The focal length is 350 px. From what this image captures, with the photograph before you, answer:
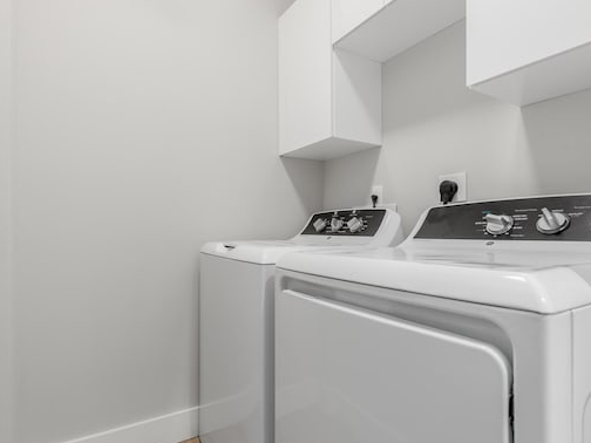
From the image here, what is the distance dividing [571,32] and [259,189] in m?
1.29

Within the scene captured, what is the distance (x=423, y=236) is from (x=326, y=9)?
1.06 meters

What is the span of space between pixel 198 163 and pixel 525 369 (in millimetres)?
1455

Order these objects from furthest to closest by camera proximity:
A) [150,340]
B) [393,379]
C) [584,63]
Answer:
[150,340], [584,63], [393,379]

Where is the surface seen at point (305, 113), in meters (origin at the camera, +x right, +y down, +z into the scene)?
(0.04, -0.50, 1.63)

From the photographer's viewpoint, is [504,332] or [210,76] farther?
[210,76]

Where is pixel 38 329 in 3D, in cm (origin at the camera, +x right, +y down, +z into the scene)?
(-94, 40, 125)

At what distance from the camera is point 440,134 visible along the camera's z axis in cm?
137

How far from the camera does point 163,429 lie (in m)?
1.47

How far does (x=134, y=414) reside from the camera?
1.42 meters

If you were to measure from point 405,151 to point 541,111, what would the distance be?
0.51 m

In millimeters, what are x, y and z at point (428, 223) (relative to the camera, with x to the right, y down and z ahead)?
(423, 5, 1130)

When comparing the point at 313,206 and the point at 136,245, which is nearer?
the point at 136,245

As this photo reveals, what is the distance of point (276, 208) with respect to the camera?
1.82 metres

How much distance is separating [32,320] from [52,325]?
2.6 inches

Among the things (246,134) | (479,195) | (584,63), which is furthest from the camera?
(246,134)

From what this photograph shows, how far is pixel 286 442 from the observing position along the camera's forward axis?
2.70 feet

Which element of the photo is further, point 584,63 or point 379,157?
point 379,157

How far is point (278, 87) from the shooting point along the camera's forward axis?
6.02ft

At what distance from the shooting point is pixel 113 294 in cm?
139

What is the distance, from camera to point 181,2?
1564 mm

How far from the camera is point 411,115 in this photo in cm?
149

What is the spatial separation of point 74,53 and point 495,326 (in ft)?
5.30
